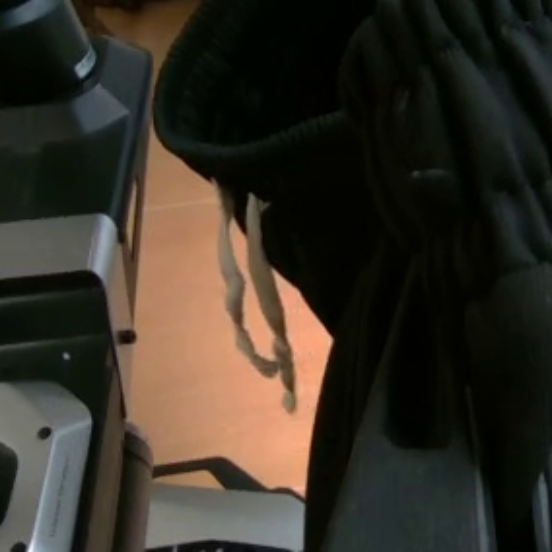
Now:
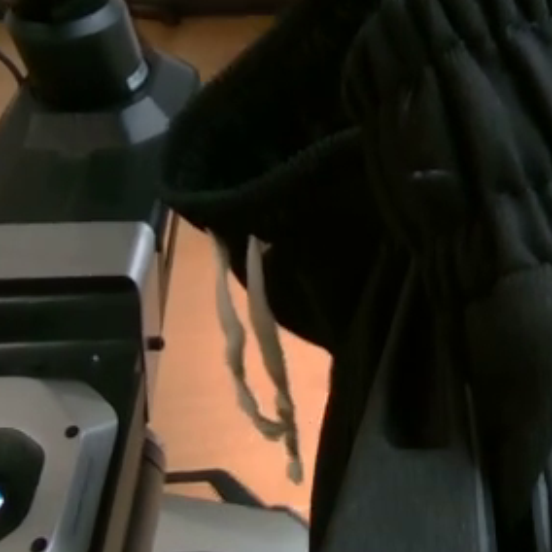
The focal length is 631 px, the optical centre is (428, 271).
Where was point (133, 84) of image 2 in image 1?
[81, 72]
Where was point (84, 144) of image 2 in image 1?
[36, 138]
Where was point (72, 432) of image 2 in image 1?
[45, 434]
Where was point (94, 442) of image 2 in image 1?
[68, 442]
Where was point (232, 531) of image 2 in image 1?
[236, 517]
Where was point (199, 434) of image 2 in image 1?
[190, 423]
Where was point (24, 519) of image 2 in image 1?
[1, 526]
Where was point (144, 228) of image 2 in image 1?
[105, 220]
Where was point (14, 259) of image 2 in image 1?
out of view
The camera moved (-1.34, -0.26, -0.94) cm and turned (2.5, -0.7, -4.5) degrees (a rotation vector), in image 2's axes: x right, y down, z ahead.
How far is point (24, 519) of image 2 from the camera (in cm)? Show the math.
In image 1: (1, 526)
Lens distortion: too large to triangulate
Depth by eye ≈ 31.6 cm
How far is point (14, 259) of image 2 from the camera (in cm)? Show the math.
In image 1: out of view, so can't triangulate
Depth by eye ≈ 40.9 cm
